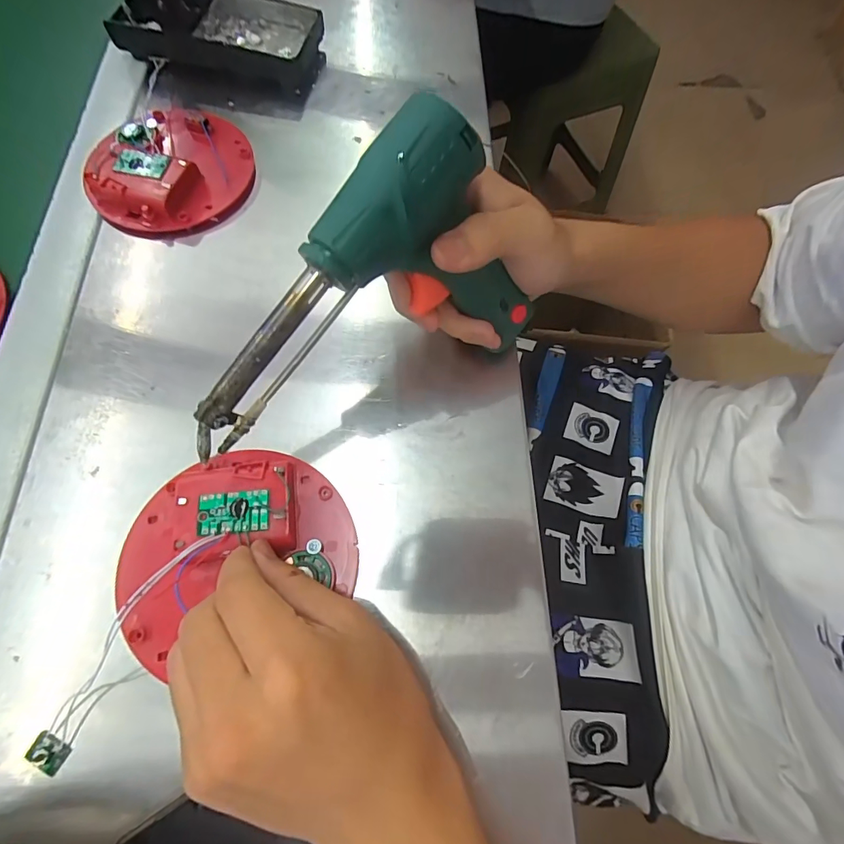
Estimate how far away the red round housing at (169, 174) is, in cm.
33.3
